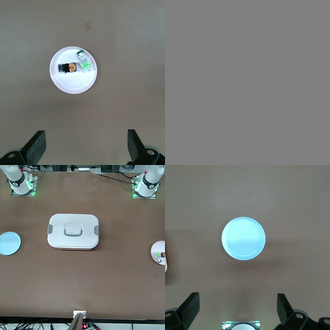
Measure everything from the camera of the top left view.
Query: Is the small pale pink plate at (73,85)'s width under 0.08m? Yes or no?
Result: No.
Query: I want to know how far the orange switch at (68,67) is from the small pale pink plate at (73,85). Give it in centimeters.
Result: 8.0cm.
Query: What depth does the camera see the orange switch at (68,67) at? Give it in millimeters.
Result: 527mm.
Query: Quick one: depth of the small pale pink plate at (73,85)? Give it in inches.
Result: 22.4in.
